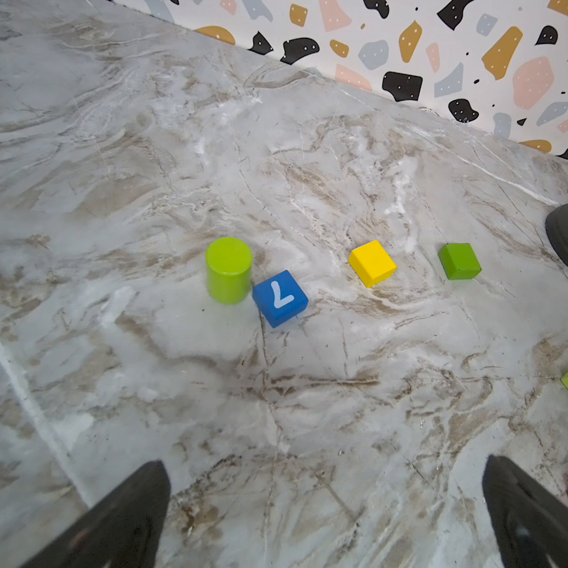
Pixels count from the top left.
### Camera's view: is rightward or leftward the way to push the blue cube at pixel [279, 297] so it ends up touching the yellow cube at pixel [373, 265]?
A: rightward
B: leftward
A: rightward

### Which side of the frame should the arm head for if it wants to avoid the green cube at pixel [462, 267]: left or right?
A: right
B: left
B: left

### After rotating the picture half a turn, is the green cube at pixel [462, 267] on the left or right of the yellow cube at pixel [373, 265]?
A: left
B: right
A: left

